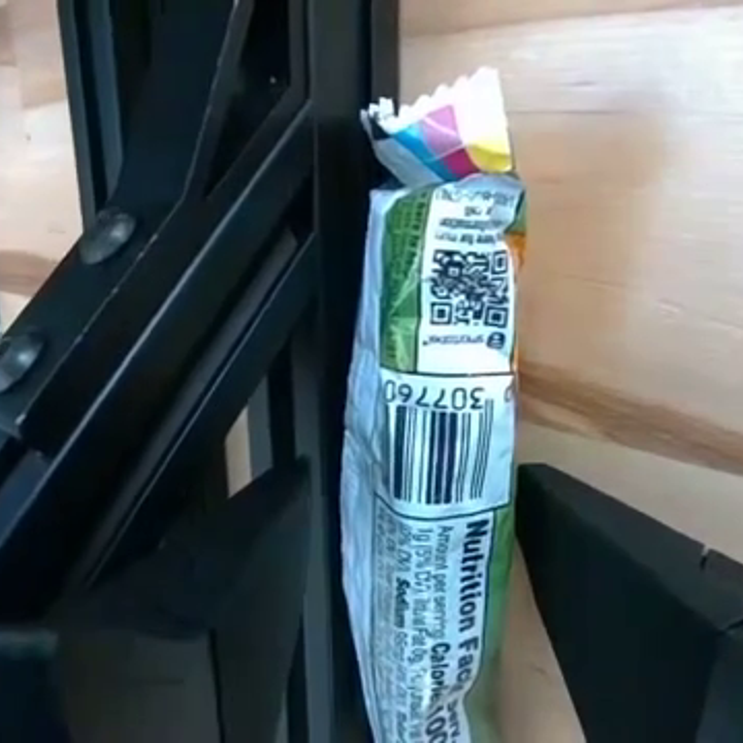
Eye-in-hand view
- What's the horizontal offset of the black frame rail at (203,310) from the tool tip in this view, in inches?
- left by 1.4 inches
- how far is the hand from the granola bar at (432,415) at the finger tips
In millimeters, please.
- approximately 25 millimeters
